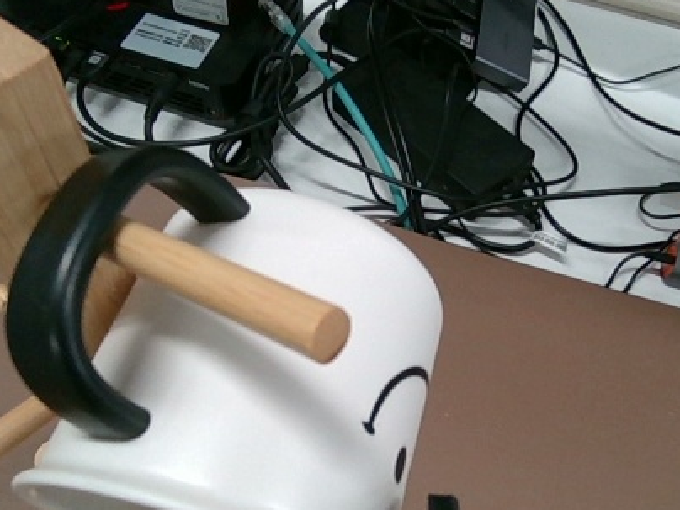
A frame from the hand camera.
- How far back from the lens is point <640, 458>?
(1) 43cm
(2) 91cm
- 1
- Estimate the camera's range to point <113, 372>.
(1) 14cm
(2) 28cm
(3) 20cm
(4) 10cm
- 1
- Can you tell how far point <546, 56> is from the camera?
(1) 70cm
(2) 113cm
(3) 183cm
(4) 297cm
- 1
